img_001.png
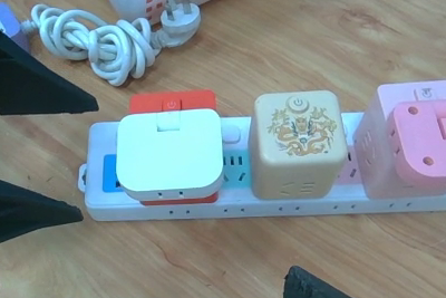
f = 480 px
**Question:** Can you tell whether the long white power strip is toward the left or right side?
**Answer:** Left.

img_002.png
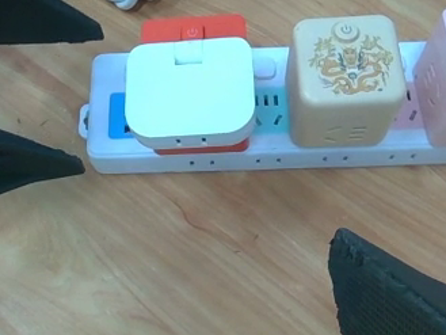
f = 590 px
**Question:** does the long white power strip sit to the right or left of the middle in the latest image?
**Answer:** Left.

